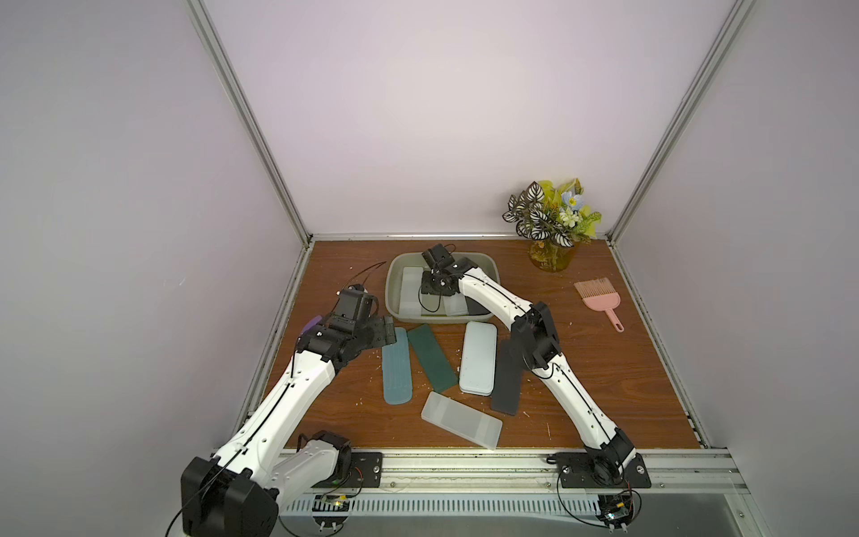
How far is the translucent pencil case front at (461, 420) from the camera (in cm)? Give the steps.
True size: about 20.2 cm
Opposite edges: (423, 403), (499, 437)
Size in pixels = sqrt((499 - 423)^2 + (437 - 403)^2) = 83 px
Focal length: about 320 px
Distance from the camera = focal length * true size / size in pixels = 320 * 20.2 / 83 = 77.9 cm
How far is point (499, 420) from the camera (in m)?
0.795
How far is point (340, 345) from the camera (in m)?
0.544
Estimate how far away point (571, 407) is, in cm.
66.8
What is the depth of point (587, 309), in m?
1.033
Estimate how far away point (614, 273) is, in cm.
113.5
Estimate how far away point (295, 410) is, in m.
0.466
